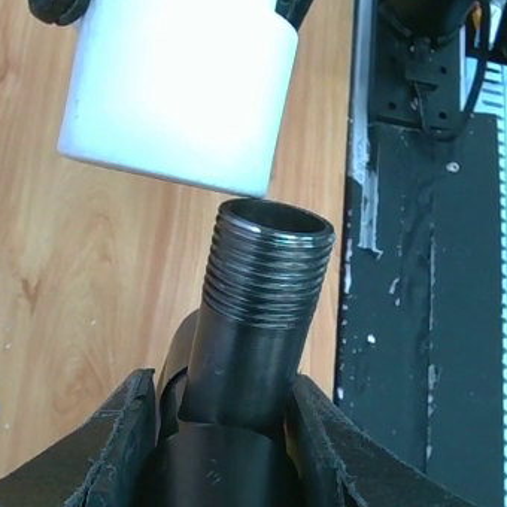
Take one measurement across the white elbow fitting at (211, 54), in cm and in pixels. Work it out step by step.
Physical size ~ 3.6 cm
Edges: (79, 25), (291, 72)
Size in the image = sqrt((291 - 79)**2 + (72 - 25)**2) = 217 px
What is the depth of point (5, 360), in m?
0.397
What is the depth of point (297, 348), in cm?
11.4
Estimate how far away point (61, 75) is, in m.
0.452
